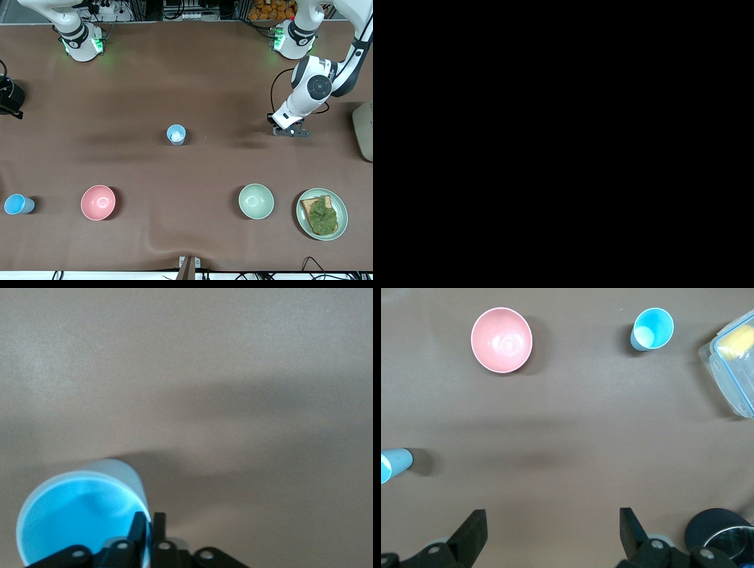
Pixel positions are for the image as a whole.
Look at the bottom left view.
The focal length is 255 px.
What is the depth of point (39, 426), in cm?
21.3
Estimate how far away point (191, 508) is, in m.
0.234
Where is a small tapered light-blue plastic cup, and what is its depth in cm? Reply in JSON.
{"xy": [79, 517], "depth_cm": 19.8}
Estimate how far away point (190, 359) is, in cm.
20.2
